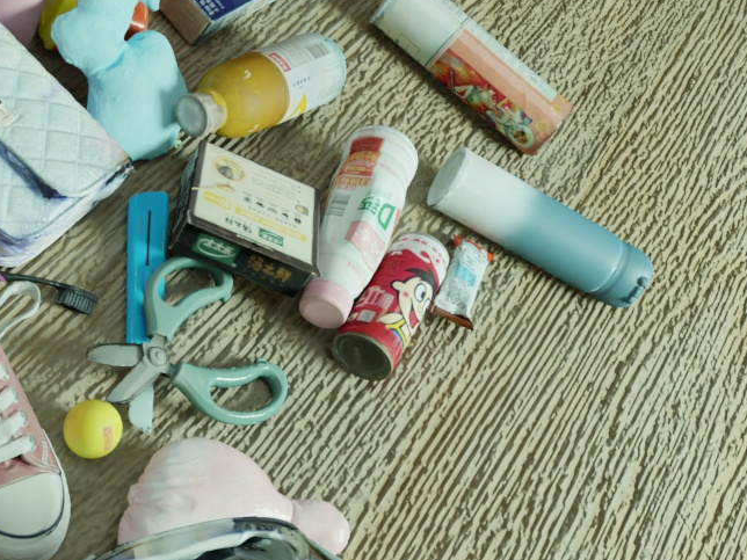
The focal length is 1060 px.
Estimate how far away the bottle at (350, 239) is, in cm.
90.2
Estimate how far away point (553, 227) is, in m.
0.96
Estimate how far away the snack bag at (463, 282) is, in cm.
94.7
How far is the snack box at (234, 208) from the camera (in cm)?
85.2
